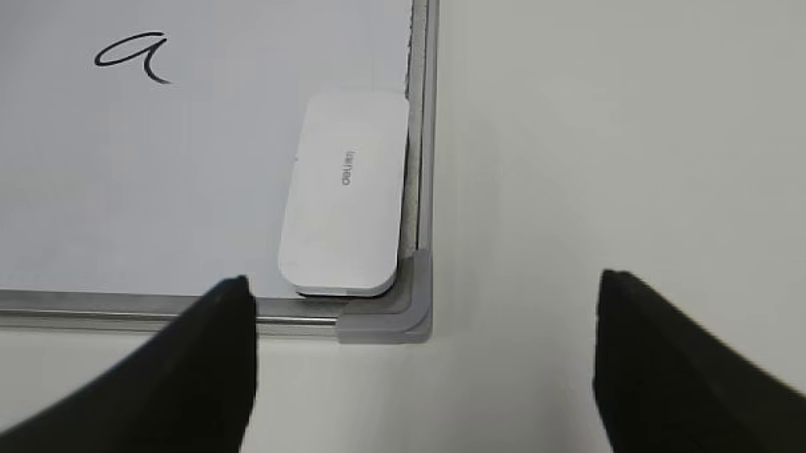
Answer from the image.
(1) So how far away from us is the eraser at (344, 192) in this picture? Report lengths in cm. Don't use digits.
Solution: thirty-six centimetres
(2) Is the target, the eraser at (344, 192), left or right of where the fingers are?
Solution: left
